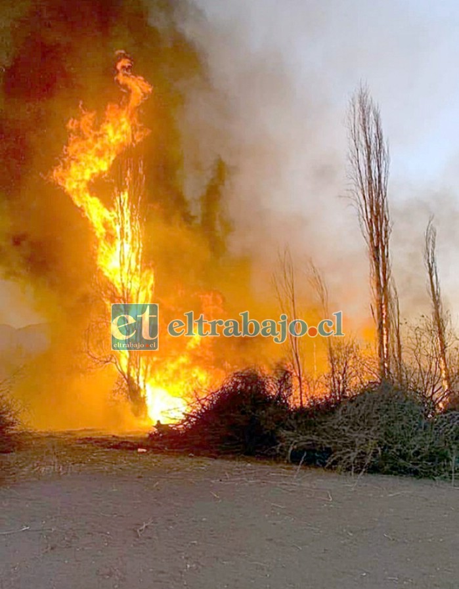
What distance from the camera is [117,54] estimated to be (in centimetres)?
1333

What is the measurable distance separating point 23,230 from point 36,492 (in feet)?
32.9

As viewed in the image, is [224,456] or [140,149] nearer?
[224,456]

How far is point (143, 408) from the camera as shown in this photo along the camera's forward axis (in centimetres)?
1322

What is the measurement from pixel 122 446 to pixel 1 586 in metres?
5.07

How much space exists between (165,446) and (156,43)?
10680 millimetres

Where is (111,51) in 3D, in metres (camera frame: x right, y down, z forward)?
(-3.04, -6.28, 13.37)

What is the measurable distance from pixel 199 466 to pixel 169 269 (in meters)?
7.74

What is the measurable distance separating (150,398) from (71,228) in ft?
16.2

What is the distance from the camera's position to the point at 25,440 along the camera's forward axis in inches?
346

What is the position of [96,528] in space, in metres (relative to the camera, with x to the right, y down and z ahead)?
(-1.08, 1.90, 4.21)

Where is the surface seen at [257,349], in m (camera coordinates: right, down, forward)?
(0.79, 1.54, 14.49)

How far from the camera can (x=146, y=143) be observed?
45.0ft

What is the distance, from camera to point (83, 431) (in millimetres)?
10805

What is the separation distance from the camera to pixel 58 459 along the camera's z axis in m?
7.03

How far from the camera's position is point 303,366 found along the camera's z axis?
45.0 ft

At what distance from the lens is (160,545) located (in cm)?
379

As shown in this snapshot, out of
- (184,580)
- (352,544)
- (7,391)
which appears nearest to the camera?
(184,580)

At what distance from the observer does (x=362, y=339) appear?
1262 cm

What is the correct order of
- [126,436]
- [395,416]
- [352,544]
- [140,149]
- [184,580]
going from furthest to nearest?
[140,149]
[126,436]
[395,416]
[352,544]
[184,580]

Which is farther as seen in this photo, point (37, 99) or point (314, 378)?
point (37, 99)

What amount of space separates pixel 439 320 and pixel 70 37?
12470mm

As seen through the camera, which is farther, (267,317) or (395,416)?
(267,317)
